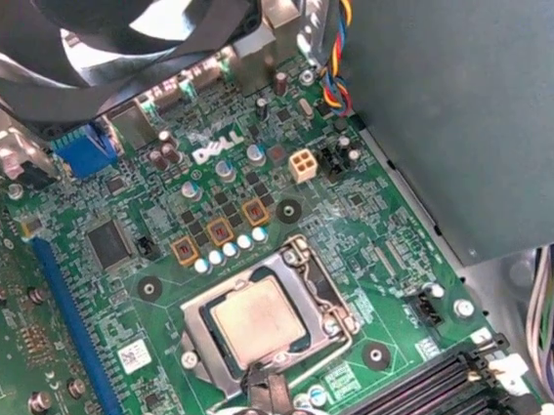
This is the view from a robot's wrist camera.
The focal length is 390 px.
true width of the cpu (metres) ... 0.033
depth to the metal socket bracket (metres) ... 0.175
the cpu observed depth (metres) ... 0.171
